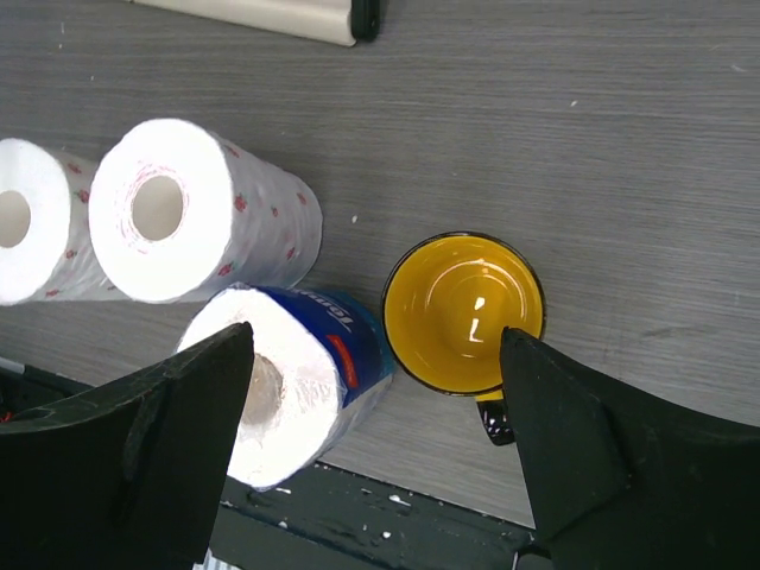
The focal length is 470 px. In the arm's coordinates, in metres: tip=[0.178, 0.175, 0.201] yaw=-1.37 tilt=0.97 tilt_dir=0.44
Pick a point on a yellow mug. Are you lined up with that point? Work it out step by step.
Yellow mug: pixel (463, 285)
Spot straight below the gripper: (464, 324)
Gap right in the image ≈ 0.000 m
Gap up in the image ≈ 0.027 m
Image right, in the arm's axes = (cos(yaw), sin(yaw)) = (cos(-1.37), sin(-1.37)) = (0.199, -0.980)
Image up, in the arm's axes = (-sin(yaw), cos(yaw)) = (0.980, 0.199)
Move = gap right * image right + gap up * image up = 0.000 * (0.199, -0.980) + 0.027 * (0.980, 0.199) = (0.026, 0.005) m
Target = tip + move = (0.178, 0.175) + (0.026, 0.005) = (0.204, 0.180) m
Length of the move = sqrt(0.026^2 + 0.005^2) = 0.026 m
Lined up (within 0.02 m)? 0.026 >= 0.02, so no
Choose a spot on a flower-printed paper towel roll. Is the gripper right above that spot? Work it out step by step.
Flower-printed paper towel roll: pixel (194, 216)
Spot straight below the gripper: (464, 324)
Gap right in the image ≈ -0.133 m
Gap up in the image ≈ 0.062 m
Image right, in the arm's axes = (cos(yaw), sin(yaw)) = (cos(-1.37), sin(-1.37)) = (0.199, -0.980)
Image up, in the arm's axes = (-sin(yaw), cos(yaw)) = (0.980, 0.199)
Move = gap right * image right + gap up * image up = -0.133 * (0.199, -0.980) + 0.062 * (0.980, 0.199) = (0.034, 0.143) m
Target = tip + move = (0.178, 0.175) + (0.034, 0.143) = (0.212, 0.318) m
Length of the move = sqrt(0.034^2 + 0.143^2) = 0.147 m
Lined up (within 0.02 m)? 0.147 >= 0.02, so no
